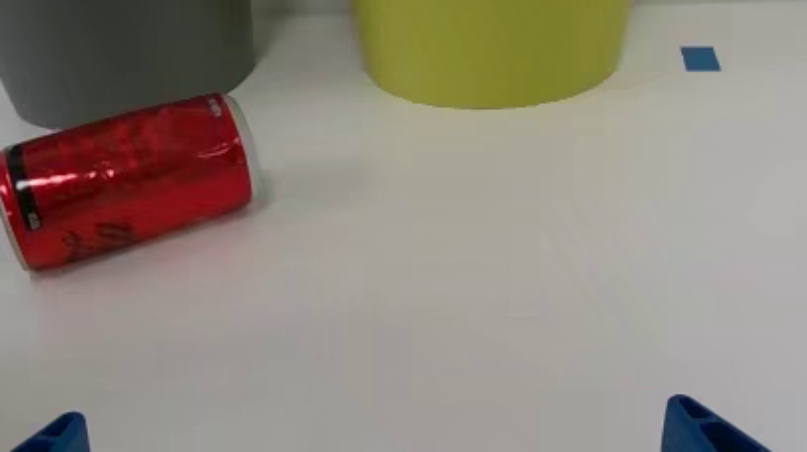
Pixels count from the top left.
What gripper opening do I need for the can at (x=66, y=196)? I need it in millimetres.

54 mm

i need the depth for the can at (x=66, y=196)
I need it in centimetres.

31.1 cm

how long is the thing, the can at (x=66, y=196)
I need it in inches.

4.0 in

